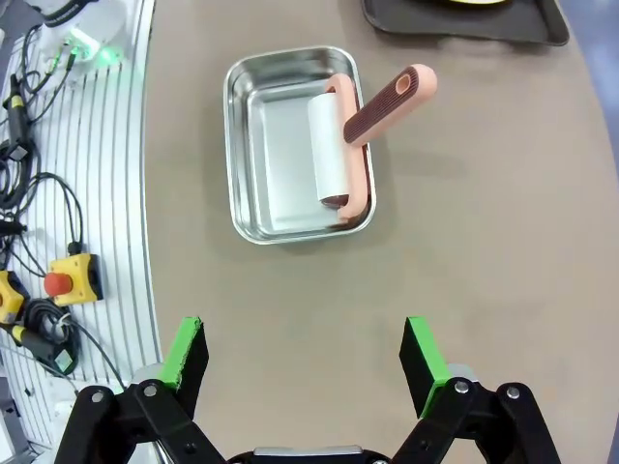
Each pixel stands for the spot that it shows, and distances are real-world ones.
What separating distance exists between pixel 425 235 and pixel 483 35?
0.863ft

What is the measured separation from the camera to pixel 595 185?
33.0 centimetres

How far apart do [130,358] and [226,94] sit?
1.496 ft

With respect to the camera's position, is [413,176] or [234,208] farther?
[413,176]

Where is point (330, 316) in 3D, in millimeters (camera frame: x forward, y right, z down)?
(348, 20, 78)

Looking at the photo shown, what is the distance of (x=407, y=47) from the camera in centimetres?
35.4

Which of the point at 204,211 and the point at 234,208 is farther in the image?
the point at 204,211

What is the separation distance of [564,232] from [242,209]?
35.7 centimetres

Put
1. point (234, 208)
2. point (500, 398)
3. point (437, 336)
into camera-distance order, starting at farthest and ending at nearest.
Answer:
point (437, 336) → point (234, 208) → point (500, 398)

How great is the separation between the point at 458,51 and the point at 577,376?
1.389ft

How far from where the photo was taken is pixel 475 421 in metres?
0.086

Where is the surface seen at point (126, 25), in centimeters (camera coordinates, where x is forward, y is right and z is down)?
(53.6, -36.5, -42.2)

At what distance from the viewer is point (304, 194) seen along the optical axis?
35.5 cm

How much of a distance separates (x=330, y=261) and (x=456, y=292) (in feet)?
0.446

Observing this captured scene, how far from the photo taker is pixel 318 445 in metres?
0.342

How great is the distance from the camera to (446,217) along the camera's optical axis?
344 mm

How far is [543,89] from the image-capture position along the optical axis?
1.115 feet

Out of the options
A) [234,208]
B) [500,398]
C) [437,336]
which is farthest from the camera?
[437,336]

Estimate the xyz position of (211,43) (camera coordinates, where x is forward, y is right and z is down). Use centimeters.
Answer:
(37.3, -12.2, -23.9)

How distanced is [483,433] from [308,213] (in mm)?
285

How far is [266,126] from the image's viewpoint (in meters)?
0.362

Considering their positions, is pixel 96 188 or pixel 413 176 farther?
pixel 96 188

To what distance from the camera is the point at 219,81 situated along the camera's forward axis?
1.212 ft
